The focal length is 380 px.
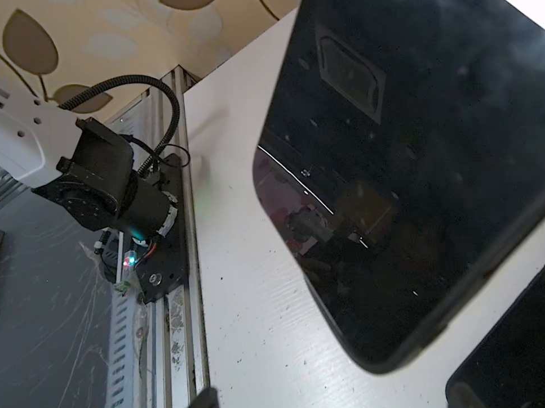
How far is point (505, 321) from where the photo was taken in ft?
0.79

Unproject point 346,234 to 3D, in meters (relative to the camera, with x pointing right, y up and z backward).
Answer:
(0.019, -0.007, -0.091)

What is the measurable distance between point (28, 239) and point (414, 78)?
0.78 metres

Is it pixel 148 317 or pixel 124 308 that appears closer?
pixel 148 317

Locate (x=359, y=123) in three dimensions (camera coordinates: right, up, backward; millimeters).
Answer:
(20, 17, -83)

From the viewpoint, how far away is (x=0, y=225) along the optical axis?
81.0 cm

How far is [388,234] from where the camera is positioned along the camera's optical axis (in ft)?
0.26

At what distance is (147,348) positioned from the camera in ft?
1.44

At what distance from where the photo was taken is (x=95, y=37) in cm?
65.8

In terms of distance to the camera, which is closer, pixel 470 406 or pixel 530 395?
pixel 470 406

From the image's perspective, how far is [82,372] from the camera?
483mm

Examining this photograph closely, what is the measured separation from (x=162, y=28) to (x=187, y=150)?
0.23 m

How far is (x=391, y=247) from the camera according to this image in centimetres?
7.8

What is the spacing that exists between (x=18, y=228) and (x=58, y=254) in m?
0.18

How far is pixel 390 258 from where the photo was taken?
0.08m

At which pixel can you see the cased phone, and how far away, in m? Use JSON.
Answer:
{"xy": [452, 128], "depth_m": 0.063}

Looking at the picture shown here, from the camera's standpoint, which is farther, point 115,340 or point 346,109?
point 115,340

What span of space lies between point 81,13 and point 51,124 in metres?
0.34
